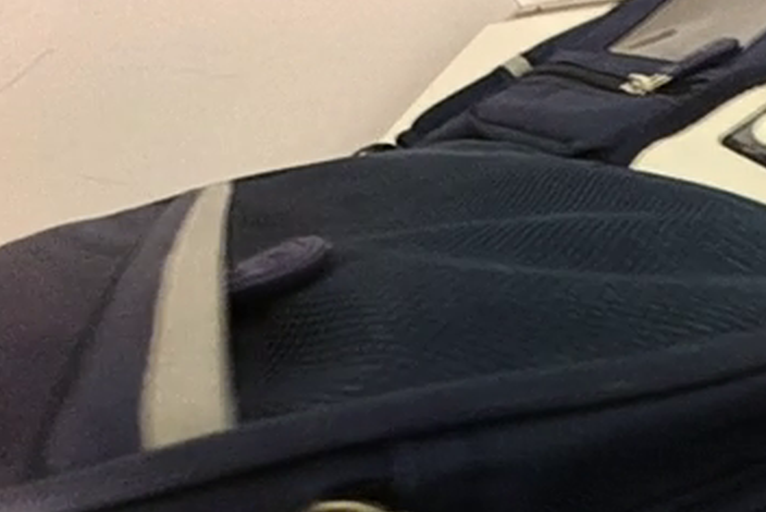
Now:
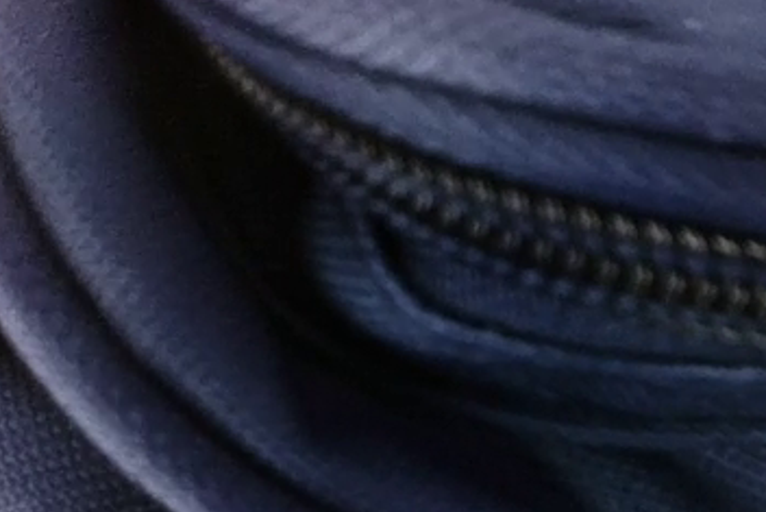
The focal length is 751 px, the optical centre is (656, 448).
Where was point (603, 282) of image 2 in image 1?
moved
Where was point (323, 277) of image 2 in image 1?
moved
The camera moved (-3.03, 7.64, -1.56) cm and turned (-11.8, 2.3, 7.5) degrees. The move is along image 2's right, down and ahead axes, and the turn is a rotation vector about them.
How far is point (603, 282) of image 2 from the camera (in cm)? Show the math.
Same point in image 1: it moved, so can't triangulate
Depth by eye ≈ 5.5 cm
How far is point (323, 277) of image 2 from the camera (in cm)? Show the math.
Same point in image 1: it moved, so can't triangulate
Depth by eye ≈ 5.5 cm
